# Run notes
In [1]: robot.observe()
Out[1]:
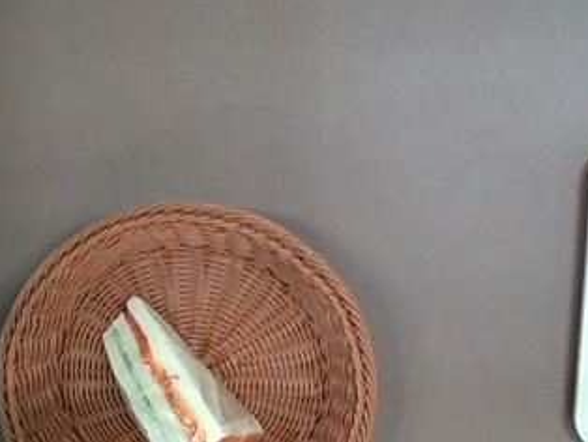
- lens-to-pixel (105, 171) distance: 59.3 centimeters
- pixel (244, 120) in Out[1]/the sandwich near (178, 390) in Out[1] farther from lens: pixel (244, 120) in Out[1]
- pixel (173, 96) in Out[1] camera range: 59.1 centimeters
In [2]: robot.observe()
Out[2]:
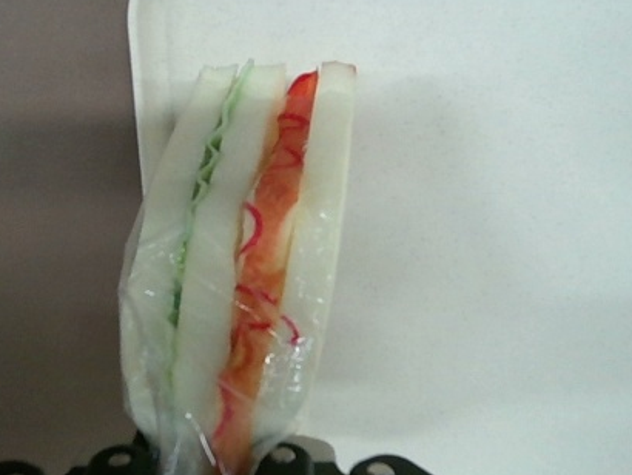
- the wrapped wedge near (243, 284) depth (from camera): 13.8 centimeters
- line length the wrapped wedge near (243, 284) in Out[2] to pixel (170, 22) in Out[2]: 13.0 centimeters
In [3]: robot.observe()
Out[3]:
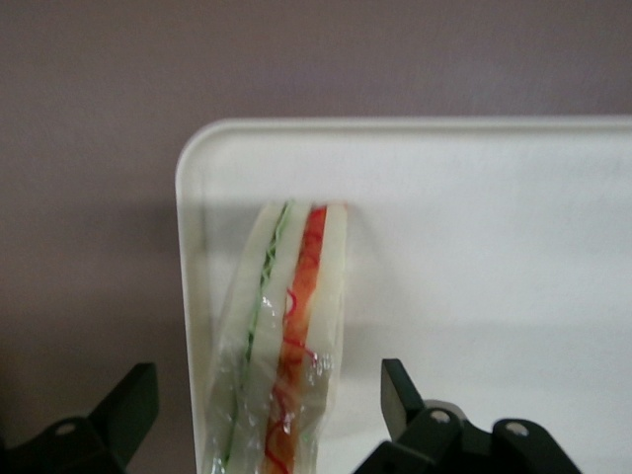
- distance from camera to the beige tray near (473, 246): 21.6 centimeters
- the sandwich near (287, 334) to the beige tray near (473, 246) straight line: 12.2 centimeters
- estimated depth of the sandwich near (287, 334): 15.7 centimeters
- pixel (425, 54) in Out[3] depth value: 20.3 centimeters
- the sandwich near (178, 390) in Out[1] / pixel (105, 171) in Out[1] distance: 19.5 centimeters
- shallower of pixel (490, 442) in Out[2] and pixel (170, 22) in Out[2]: pixel (170, 22) in Out[2]
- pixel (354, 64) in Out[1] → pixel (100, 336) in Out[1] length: 30.0 centimeters
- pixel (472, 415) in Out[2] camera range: 26.3 centimeters
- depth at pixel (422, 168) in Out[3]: 21.2 centimeters
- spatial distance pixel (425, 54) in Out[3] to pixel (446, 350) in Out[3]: 16.8 centimeters
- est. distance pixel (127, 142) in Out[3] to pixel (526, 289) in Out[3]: 24.8 centimeters
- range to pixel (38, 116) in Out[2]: 23.6 centimeters
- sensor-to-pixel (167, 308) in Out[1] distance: 58.7 centimeters
